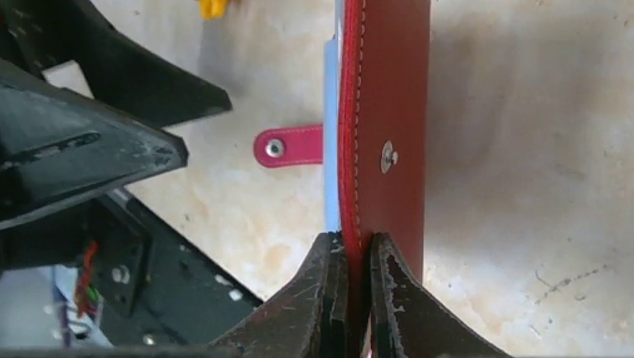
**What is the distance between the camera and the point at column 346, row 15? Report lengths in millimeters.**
Roughly 121mm.

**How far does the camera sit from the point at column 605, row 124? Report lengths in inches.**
Roughly 7.4in.

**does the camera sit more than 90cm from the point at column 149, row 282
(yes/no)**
No.

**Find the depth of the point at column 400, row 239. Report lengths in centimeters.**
Roughly 15.3cm.

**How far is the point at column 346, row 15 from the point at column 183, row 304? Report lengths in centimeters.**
Roughly 30.4cm.

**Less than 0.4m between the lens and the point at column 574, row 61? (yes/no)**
Yes.

